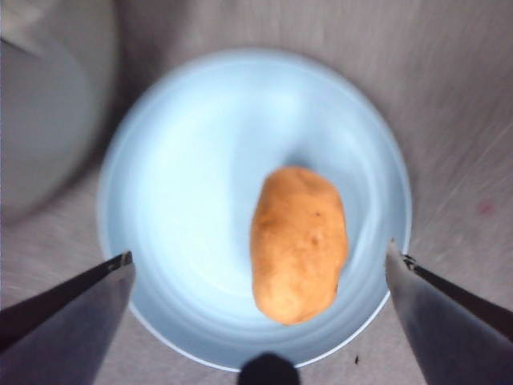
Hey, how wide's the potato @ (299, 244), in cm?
5.7 centimeters
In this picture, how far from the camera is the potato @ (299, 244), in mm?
199 millimeters
